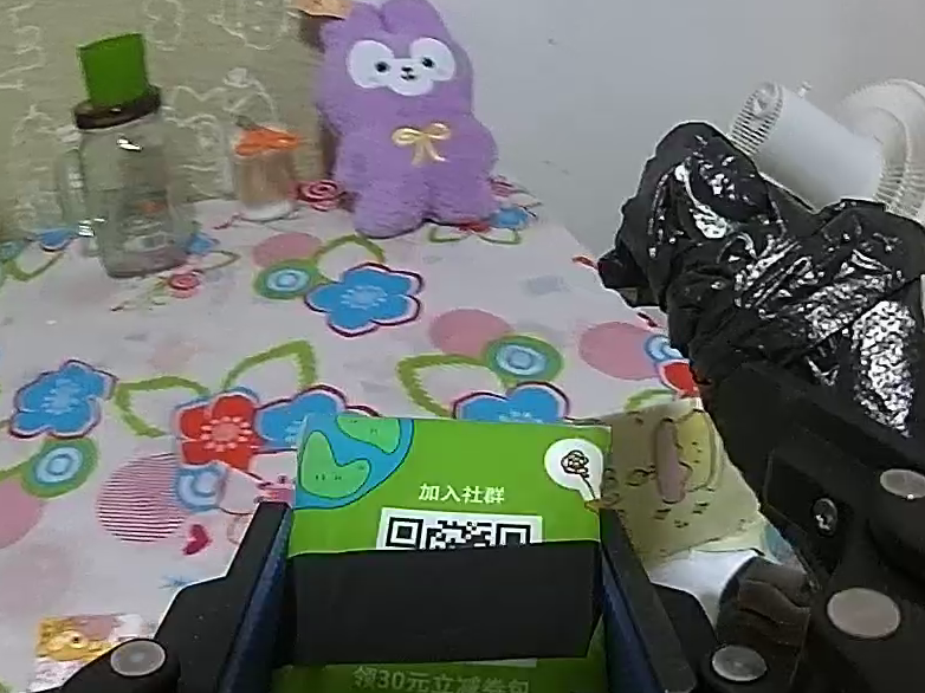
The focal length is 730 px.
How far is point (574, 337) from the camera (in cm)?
46.3
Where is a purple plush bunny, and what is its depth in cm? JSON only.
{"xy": [394, 75], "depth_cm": 57.1}
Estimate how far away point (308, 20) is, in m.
0.601
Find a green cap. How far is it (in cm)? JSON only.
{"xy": [117, 59], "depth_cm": 47.3}
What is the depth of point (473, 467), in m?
0.109
